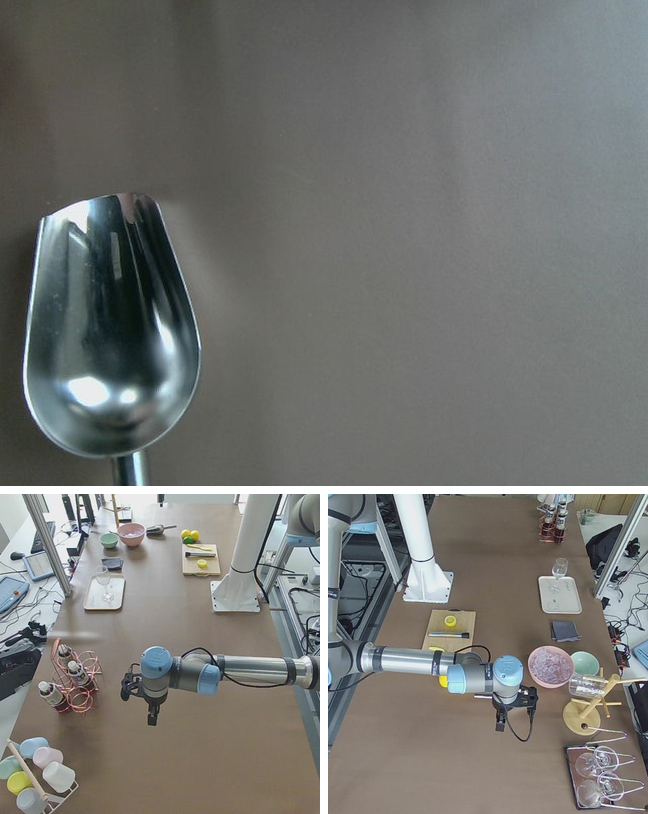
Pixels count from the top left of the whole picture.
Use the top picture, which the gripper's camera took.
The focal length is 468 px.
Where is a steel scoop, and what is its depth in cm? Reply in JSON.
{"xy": [111, 330], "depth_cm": 26.7}
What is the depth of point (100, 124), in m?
0.286
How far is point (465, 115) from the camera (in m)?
0.289
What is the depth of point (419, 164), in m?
0.290
